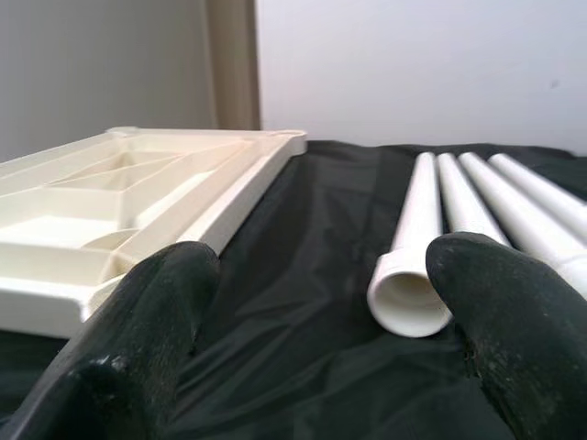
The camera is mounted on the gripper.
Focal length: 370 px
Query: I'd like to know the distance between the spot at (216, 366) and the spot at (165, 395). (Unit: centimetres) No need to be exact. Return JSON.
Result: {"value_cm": 12}
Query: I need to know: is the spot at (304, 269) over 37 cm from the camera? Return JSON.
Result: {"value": false}
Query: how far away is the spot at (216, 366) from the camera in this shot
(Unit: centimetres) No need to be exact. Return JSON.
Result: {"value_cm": 18}
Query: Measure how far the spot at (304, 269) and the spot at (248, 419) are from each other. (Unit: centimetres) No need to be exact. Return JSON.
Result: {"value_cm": 12}
